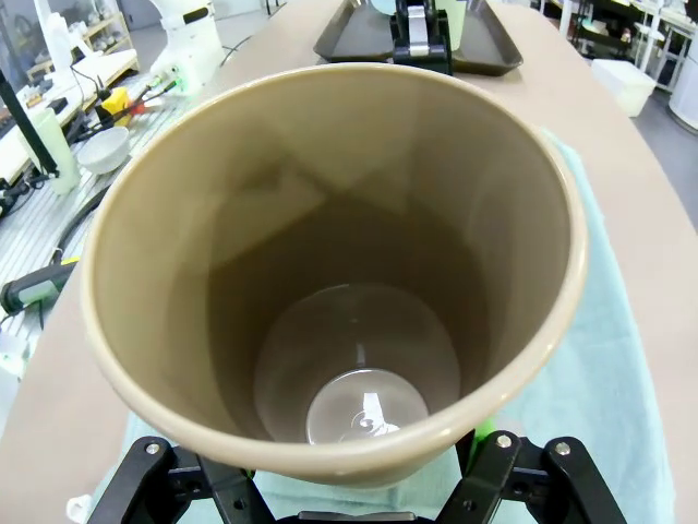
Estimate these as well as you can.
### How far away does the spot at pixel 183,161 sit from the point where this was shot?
4.2 inches

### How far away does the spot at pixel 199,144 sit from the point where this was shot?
4.3 inches

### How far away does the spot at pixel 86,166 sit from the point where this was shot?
23.2 inches

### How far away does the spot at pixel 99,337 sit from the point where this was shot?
2.6 inches

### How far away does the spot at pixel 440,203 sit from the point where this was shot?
5.0 inches

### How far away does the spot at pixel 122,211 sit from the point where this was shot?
3.5 inches

